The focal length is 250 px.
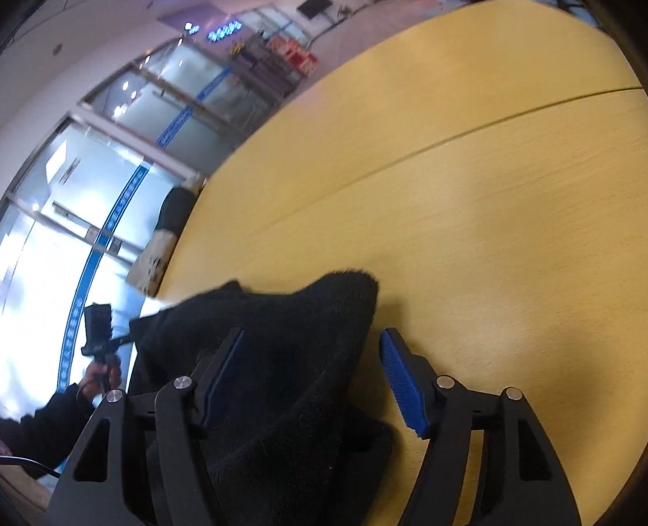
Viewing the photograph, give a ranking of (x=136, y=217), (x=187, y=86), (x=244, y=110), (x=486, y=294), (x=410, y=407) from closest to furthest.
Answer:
(x=410, y=407), (x=486, y=294), (x=136, y=217), (x=187, y=86), (x=244, y=110)

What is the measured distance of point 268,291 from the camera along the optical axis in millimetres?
252

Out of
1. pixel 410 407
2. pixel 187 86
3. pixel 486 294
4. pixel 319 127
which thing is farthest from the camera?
pixel 187 86

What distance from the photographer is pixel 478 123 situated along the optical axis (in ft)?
0.520

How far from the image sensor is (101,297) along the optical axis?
1.371 m

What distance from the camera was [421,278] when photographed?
14.8cm

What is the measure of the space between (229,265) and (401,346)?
0.994ft

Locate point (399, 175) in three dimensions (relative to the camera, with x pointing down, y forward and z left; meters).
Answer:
(-0.073, 0.197, -0.064)

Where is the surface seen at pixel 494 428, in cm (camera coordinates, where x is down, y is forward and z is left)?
(5.4, 5.6, -5.8)

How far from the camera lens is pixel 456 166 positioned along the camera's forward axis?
16.1 cm

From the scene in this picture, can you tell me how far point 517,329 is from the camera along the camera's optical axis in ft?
0.316

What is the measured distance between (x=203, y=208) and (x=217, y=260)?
13.25 inches

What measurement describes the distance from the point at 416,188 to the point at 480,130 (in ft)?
0.262

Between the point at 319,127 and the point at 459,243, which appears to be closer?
the point at 459,243

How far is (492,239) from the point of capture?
125 millimetres

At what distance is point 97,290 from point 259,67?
158.13 inches

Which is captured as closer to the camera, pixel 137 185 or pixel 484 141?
pixel 484 141

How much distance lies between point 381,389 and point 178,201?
867 millimetres

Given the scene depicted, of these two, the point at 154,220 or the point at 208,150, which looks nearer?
the point at 154,220

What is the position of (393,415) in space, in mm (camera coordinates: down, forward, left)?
(85, 120, -40)

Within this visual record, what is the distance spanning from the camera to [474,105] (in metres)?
0.167

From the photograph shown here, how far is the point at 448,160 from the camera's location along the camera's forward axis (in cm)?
16.8

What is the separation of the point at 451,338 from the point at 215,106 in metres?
3.562
